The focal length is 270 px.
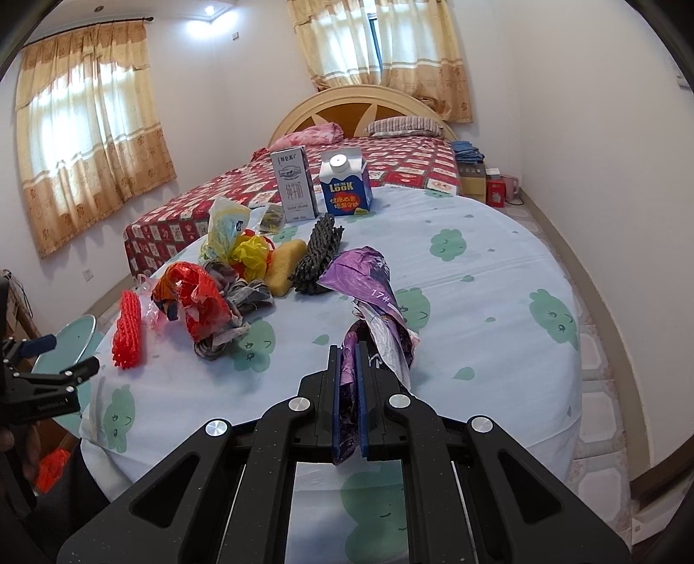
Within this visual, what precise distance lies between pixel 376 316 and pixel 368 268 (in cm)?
4.4

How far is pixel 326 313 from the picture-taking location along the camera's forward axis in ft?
0.78

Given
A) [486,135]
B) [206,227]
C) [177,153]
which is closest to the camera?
[206,227]

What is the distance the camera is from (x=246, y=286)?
9.76 inches

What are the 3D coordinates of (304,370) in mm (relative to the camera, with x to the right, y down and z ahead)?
(-28, 63, 189)

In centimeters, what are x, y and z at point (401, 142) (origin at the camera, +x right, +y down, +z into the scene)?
(36.7, -88.8, 147.7)

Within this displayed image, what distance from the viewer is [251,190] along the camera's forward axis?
80.2cm

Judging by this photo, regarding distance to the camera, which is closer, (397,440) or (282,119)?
(397,440)

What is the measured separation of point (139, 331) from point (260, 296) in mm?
142

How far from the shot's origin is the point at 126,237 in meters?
1.17

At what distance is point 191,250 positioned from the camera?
42.9 cm

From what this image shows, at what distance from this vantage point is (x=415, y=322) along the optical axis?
0.20m

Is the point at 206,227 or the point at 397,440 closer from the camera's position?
the point at 397,440

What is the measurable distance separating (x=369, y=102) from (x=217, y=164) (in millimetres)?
1798

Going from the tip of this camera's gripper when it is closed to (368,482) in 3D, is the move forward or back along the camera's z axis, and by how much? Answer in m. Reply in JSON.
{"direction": "back", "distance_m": 0.025}

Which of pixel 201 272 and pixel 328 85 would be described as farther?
pixel 328 85

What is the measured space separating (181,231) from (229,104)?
2.60 m

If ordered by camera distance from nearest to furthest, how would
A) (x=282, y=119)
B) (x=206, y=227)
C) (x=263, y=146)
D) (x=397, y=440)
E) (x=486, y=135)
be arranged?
1. (x=397, y=440)
2. (x=206, y=227)
3. (x=486, y=135)
4. (x=282, y=119)
5. (x=263, y=146)

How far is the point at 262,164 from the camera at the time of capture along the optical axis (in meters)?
1.67

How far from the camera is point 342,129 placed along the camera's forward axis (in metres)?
2.30

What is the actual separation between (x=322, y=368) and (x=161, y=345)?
0.594 ft

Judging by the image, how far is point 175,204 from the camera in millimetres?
1120

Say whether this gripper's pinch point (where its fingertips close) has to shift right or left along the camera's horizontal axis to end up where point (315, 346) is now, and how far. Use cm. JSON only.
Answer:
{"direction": "left", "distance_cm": 2.3}

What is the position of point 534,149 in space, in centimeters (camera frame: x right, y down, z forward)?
(153.0, -108.4, 153.0)

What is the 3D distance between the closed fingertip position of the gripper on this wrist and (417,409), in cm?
6.4

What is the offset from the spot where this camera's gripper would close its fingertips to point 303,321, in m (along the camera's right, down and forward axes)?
(-0.036, -0.004, 0.106)

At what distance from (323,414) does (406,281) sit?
0.20 m
